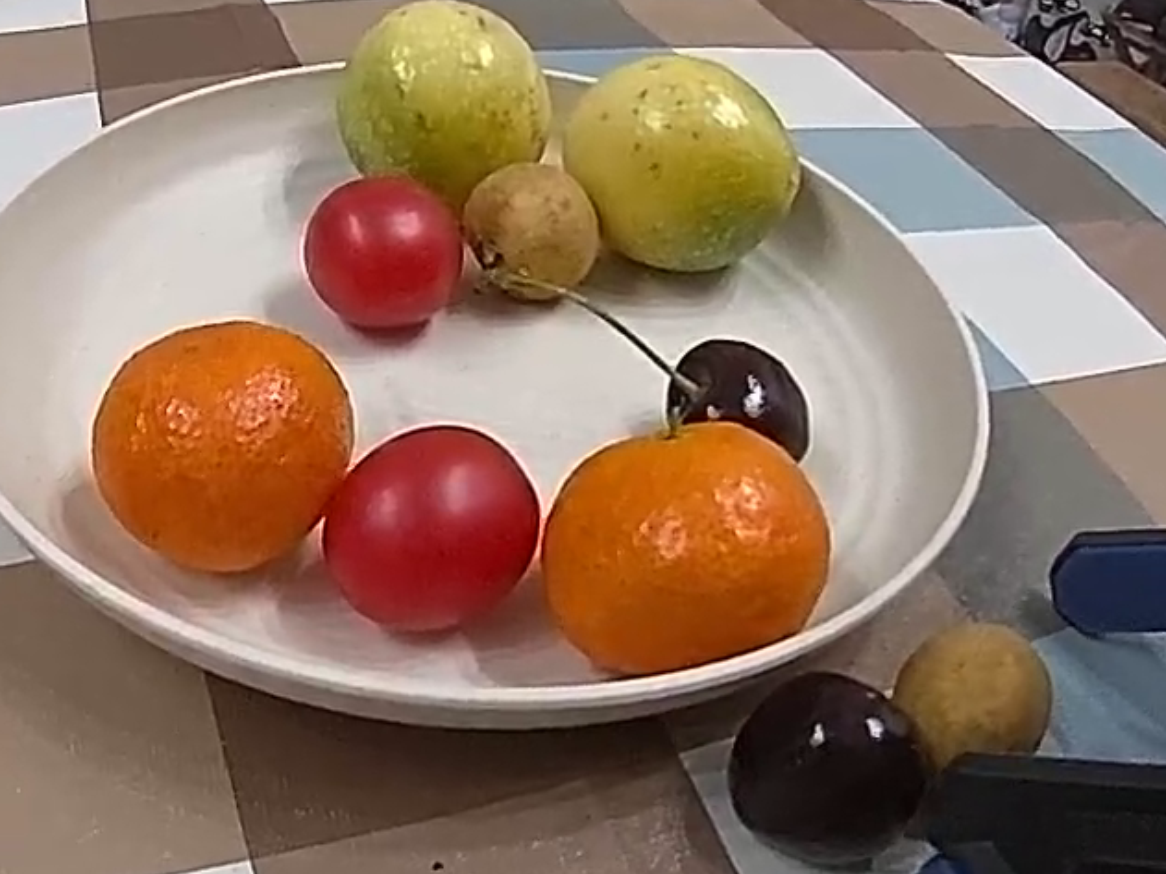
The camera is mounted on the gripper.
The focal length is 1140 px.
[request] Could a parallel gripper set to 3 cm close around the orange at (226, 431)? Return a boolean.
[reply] False
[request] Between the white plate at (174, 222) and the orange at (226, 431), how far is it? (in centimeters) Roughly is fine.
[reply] approx 13 cm
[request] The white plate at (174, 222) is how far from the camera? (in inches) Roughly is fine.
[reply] The white plate at (174, 222) sits about 12 in away.
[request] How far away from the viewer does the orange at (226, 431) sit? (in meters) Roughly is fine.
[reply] Looks like 0.20 m.
